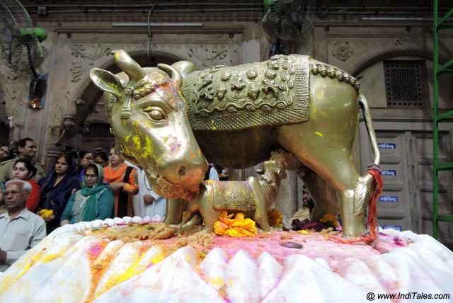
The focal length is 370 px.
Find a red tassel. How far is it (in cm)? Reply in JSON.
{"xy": [370, 214], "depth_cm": 115.5}
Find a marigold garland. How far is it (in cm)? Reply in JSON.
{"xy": [235, 225], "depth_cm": 111.2}
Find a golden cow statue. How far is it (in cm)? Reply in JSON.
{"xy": [243, 127], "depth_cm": 122.8}
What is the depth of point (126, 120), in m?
1.059
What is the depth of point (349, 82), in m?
1.240
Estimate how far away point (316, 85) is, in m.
1.212
